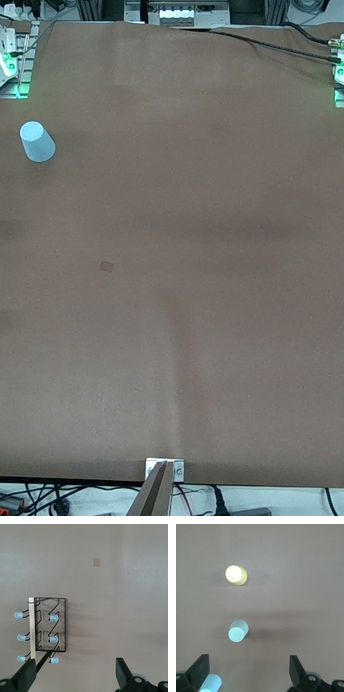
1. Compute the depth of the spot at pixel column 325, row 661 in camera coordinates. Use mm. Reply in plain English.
It's 585 mm away.
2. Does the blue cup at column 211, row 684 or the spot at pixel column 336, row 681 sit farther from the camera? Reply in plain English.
The blue cup at column 211, row 684 is more distant.
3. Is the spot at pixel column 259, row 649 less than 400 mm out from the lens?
Nope
